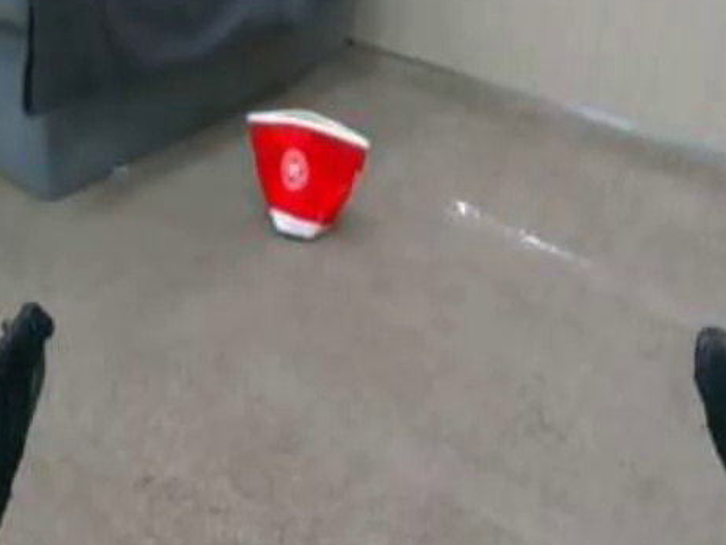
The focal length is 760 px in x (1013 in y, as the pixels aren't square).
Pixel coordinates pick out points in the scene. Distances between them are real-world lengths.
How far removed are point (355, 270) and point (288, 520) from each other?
342mm

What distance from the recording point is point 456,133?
1236 mm

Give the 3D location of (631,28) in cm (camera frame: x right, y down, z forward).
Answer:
(42.3, -28.7, 127.0)

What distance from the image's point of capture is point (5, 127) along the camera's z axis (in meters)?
0.942

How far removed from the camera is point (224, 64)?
1146mm

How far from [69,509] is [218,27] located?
619 mm

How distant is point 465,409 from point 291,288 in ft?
0.773

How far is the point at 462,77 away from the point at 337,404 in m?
0.810

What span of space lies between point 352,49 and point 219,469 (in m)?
0.952

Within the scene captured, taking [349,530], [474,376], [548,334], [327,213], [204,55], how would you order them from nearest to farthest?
[349,530] → [474,376] → [548,334] → [327,213] → [204,55]

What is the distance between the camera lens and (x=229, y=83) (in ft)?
3.848

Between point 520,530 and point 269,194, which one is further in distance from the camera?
point 269,194

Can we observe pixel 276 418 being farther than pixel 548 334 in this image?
No

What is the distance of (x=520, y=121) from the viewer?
1.304 m

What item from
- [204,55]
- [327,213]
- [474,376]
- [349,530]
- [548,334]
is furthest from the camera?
[204,55]

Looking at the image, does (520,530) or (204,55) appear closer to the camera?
(520,530)

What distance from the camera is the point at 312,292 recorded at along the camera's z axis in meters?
0.869

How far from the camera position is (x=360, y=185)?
107.7 centimetres

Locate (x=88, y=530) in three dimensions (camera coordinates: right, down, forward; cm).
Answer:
(-21.8, 15.3, 58.1)

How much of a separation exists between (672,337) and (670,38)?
0.520 m

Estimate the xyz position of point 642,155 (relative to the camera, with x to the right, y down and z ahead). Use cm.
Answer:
(43.4, -13.4, 123.9)

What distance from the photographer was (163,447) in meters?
0.659

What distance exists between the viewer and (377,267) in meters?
0.917
